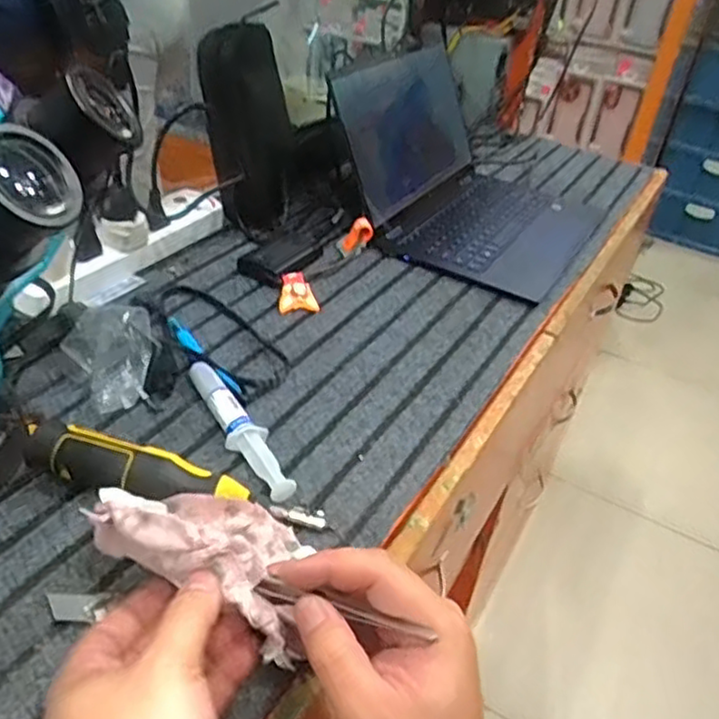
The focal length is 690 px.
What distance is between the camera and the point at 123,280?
0.701 metres

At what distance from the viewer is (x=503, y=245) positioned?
842mm

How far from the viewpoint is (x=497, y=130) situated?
1.206 m

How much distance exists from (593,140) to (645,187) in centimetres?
67.1

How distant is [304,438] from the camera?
0.554 metres

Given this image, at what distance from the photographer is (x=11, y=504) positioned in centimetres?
47.2

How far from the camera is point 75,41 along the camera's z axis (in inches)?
48.78

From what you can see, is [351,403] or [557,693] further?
[557,693]

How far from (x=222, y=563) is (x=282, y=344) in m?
0.316

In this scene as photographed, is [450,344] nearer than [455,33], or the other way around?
[450,344]

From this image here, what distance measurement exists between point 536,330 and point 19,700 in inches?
21.82

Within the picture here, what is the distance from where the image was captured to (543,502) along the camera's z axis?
1569 mm

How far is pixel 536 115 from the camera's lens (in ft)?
5.560

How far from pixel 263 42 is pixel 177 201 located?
0.662 feet

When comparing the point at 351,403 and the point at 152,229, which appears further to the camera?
the point at 152,229

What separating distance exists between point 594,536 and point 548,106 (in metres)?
1.006

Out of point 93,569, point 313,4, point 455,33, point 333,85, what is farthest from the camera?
point 313,4

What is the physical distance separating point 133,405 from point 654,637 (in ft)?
3.997

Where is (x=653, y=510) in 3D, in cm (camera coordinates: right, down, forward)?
(69.3, 35.7, 163.8)

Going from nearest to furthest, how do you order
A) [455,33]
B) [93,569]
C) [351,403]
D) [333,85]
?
[93,569] < [351,403] < [333,85] < [455,33]

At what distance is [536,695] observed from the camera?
3.854 ft

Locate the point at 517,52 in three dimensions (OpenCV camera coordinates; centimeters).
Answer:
(27.0, -52.4, 118.4)

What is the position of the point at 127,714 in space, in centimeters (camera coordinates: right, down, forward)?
(-9.3, 14.2, 27.8)
